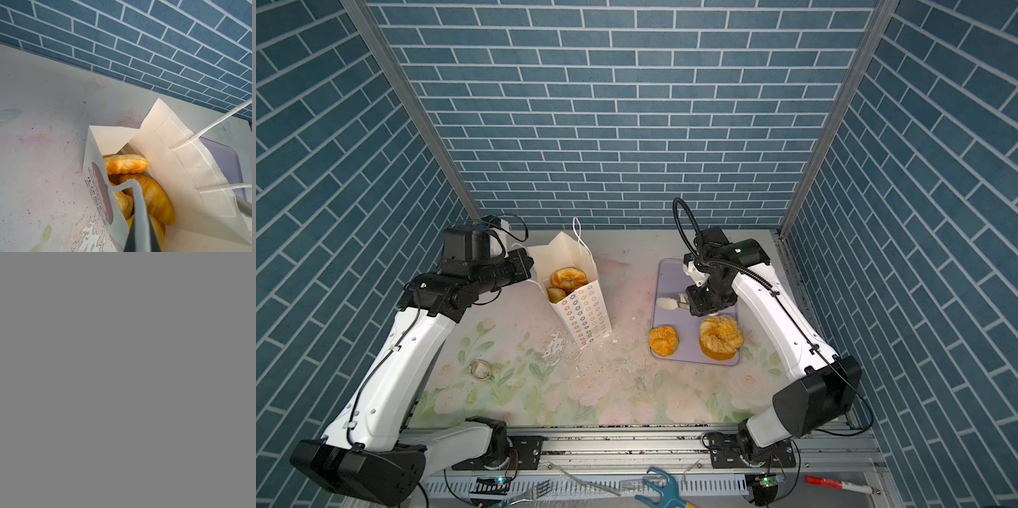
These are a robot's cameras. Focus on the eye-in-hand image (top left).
Query: Along the gripper's pointing direction, would the paper bag at x=183, y=166 lie beyond a 6.3 in advance? Yes or no?
Result: No.
Query: Do I correct left or right to get aligned with the paper bag at x=183, y=166? Answer in a sentence.
Result: Relative to the gripper, the paper bag at x=183, y=166 is on the right.
